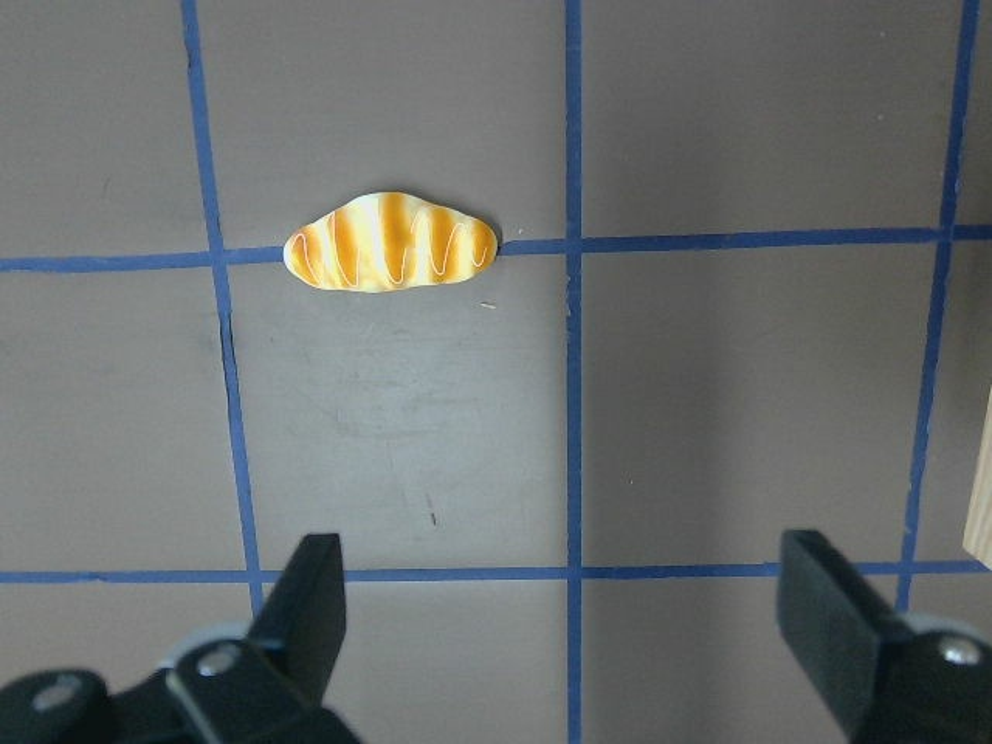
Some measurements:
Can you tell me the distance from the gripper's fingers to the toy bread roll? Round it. 33 cm
